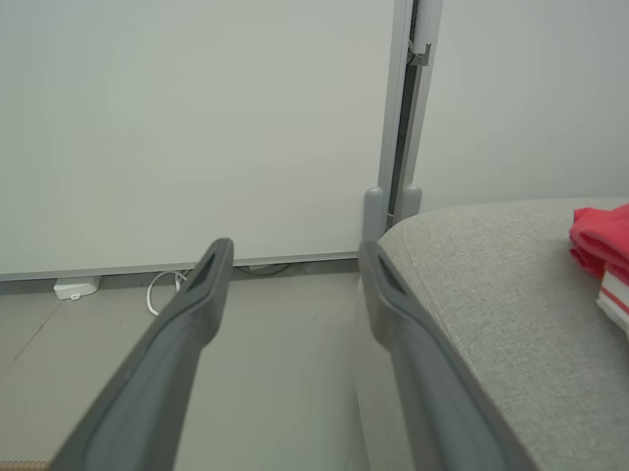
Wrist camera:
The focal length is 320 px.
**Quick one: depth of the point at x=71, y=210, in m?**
0.625 meters

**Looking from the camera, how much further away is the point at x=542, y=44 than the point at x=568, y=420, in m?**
0.369 meters

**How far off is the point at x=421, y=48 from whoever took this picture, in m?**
0.533 meters

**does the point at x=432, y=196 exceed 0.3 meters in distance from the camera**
Yes

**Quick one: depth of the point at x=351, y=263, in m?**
0.843 meters

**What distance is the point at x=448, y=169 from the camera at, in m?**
0.659 meters

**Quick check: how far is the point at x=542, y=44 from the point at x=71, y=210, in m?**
0.927 meters

